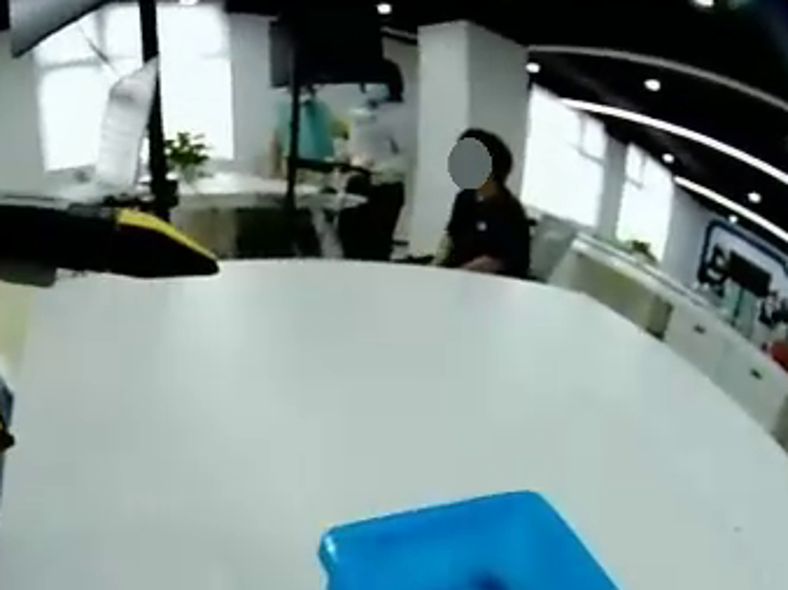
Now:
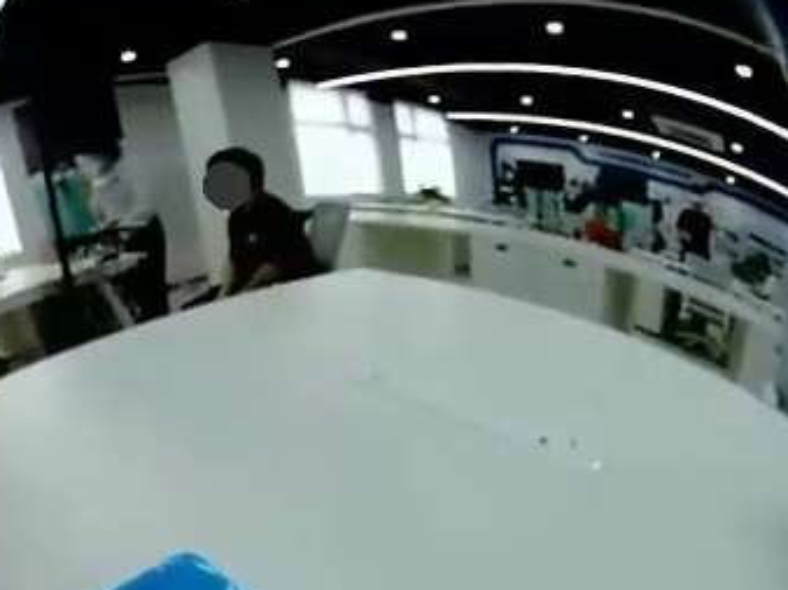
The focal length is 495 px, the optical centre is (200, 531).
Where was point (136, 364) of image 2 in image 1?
[388, 298]
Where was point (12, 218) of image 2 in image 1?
[232, 125]
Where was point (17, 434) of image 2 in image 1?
[268, 317]
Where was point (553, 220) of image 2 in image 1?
[746, 323]
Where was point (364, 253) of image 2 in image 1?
[573, 280]
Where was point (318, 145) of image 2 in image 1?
[546, 158]
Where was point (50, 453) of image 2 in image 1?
[310, 347]
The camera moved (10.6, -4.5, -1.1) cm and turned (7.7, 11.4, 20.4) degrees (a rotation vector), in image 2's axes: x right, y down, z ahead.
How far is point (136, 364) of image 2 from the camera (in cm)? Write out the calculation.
In image 1: (388, 298)
Lens distortion: too large to triangulate
Depth by eye: about 62.8 cm
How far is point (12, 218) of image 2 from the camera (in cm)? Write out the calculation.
In image 1: (232, 125)
Lens distortion: too large to triangulate
Depth by eye: about 319.7 cm
